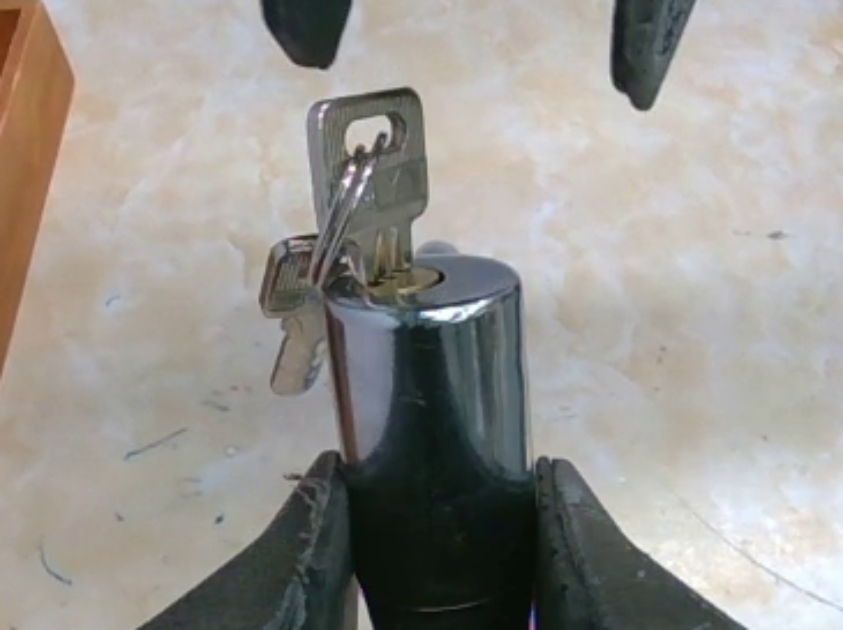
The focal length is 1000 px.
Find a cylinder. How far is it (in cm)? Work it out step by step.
Location: (430, 384)
Endpoints: (349, 496), (529, 483)
Size in pixels = sqrt((529 - 349)**2 + (496 - 483)**2) = 180 px
Actual size ~ 2.2 cm
Depth = focal length * actual size / size in pixels = 1000 * 2.2 / 180 = 12.2 cm
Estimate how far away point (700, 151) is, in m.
0.43
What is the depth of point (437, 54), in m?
0.46
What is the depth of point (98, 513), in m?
0.35
